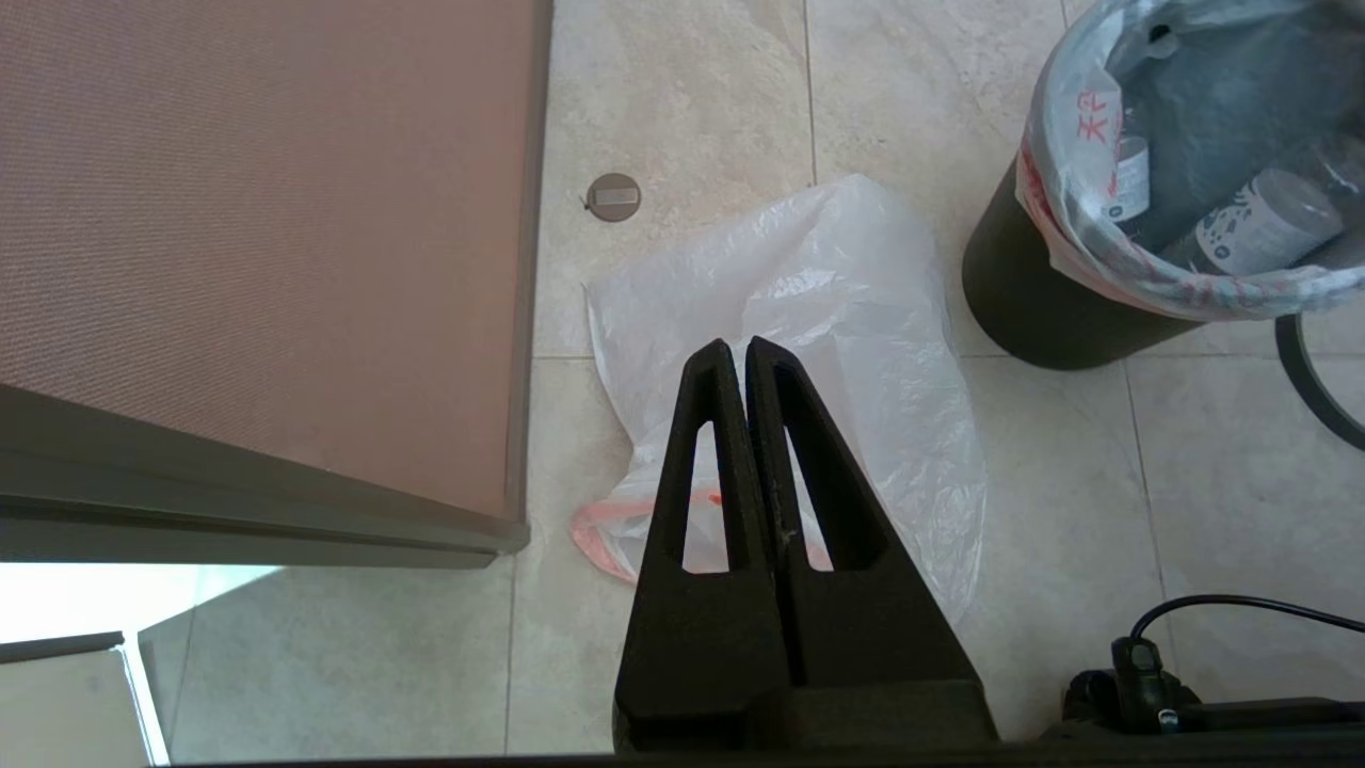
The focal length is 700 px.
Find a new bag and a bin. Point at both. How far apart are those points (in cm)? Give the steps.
New bag: pixel (853, 312), depth ≈ 56.7 cm
Bin: pixel (1034, 312), depth ≈ 61.5 cm
Offset in the image plane ≈ 17.4 cm
Depth offset = 61.5 - 56.7 = 4.8 cm
Total distance = sqrt(offset in the image plane^2 + depth offset^2) = sqrt(17.4^2 + 4.8^2) = 18.0 cm
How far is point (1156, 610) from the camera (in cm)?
63.3
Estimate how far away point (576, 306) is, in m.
0.741
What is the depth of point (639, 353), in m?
0.662
